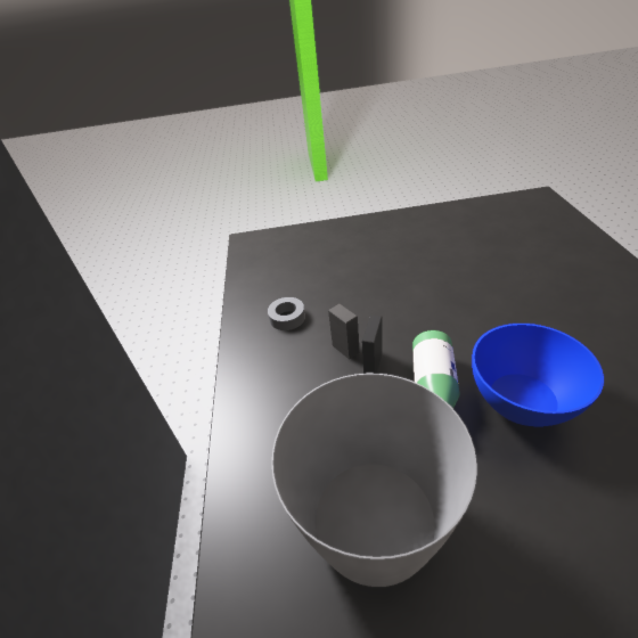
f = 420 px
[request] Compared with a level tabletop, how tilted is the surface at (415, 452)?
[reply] 80°
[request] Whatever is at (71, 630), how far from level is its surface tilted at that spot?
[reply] 90°
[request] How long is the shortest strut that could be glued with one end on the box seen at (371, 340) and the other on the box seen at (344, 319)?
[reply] 1.5 cm
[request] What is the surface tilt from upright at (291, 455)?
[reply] 8°
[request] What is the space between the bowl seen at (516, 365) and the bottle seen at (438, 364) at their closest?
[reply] 1.9 cm
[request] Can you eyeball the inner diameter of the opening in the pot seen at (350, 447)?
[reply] 15.3 cm
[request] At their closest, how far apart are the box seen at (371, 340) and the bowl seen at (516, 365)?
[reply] 10.9 cm
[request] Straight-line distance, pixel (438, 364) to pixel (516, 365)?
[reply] 10.7 cm
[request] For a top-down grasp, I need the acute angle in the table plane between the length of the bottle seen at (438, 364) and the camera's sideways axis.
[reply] 83°
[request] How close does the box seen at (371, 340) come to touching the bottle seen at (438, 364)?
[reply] 4.0 cm
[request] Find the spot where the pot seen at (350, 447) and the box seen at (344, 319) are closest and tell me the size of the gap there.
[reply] 14.0 cm
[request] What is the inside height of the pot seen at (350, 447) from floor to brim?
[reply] 12.3 cm
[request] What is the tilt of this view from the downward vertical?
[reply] 49°
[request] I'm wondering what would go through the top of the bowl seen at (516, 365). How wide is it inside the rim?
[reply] 12.1 cm
